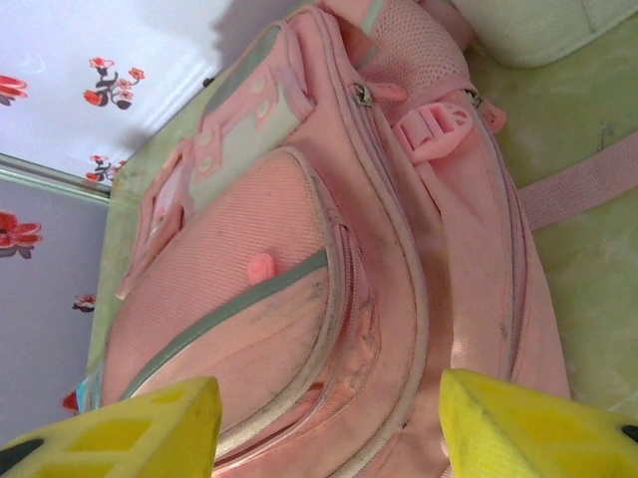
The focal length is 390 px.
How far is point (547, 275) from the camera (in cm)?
21.2
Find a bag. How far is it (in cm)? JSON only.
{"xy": [335, 253], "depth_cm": 16.5}
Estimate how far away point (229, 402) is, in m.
0.160
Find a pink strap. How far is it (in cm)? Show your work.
Pixel: (608, 174)
Edge pixels: (576, 164), (596, 204)
Apparent span = sqrt((596 - 576)^2 + (204 - 164)^2) = 45 px
Actual span: about 2.5 cm
Depth = focal length * actual span / apparent span = 390 * 2.5 / 45 = 21.7 cm
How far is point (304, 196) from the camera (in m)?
0.192
